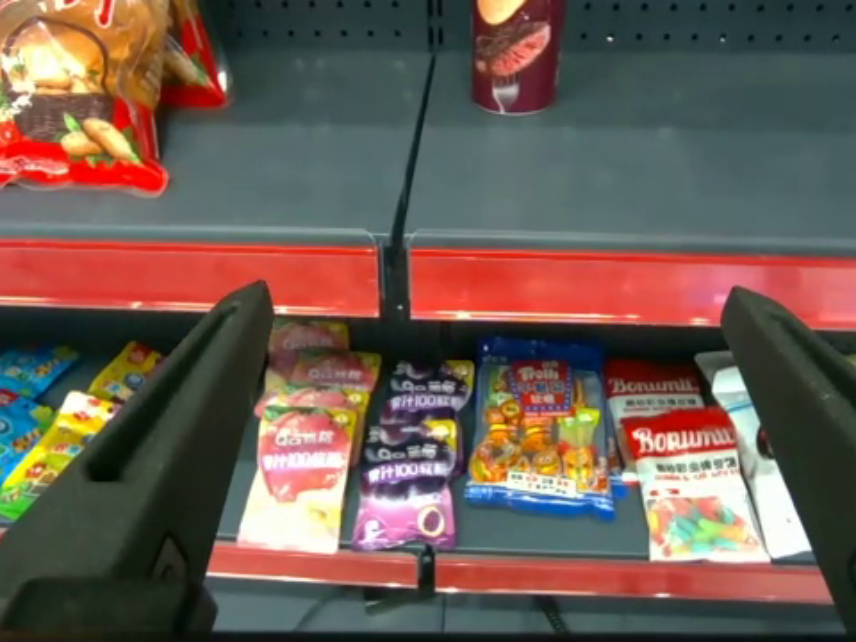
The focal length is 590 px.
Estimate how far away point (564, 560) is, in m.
0.59
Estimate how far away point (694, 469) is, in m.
0.62
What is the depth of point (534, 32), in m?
0.39
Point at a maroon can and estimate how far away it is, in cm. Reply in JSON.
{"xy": [532, 43], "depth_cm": 39.2}
